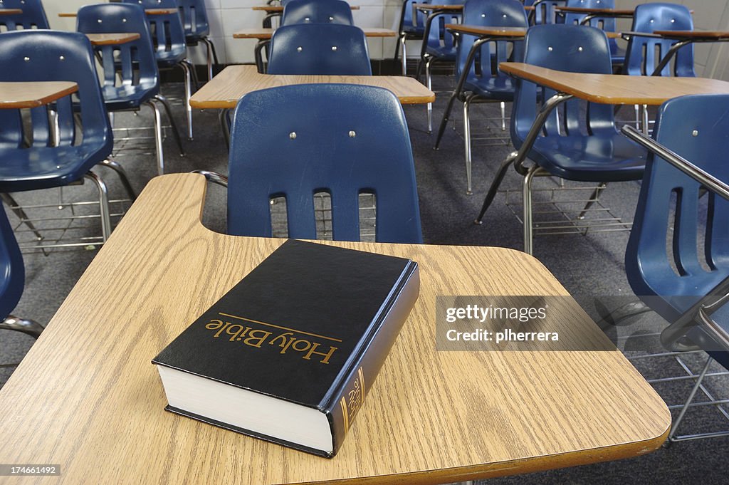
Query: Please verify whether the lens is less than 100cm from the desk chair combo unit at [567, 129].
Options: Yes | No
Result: No
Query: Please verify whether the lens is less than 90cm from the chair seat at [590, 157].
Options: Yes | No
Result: No
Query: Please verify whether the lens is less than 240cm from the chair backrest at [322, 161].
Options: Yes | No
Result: Yes
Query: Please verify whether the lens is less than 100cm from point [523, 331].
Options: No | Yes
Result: Yes
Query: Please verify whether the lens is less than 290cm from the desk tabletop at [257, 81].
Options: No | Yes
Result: Yes
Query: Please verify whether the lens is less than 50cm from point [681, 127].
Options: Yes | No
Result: No
